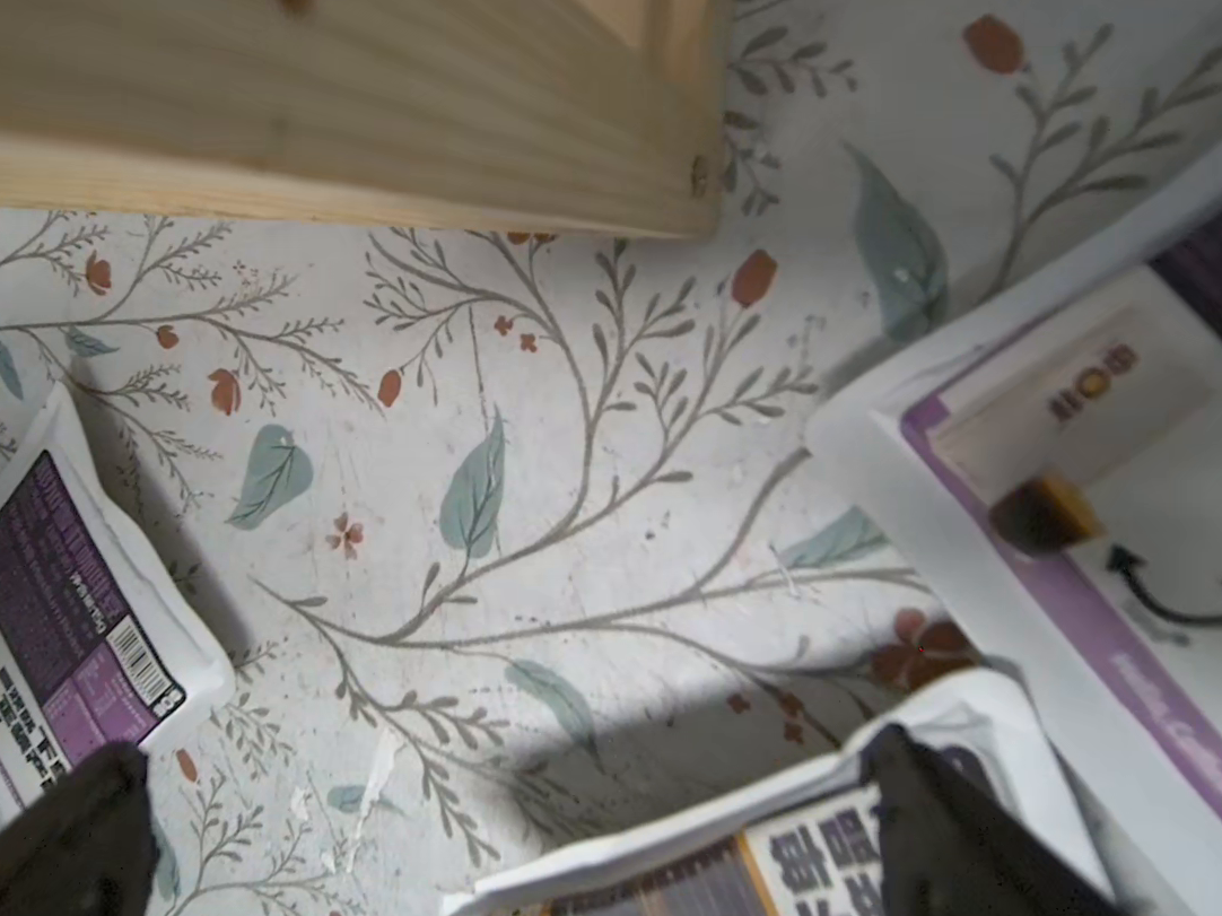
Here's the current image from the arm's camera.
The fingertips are 2.6 in off the table.
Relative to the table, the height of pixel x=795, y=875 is 0.6 in.
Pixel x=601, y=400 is 0.0 in above the table.
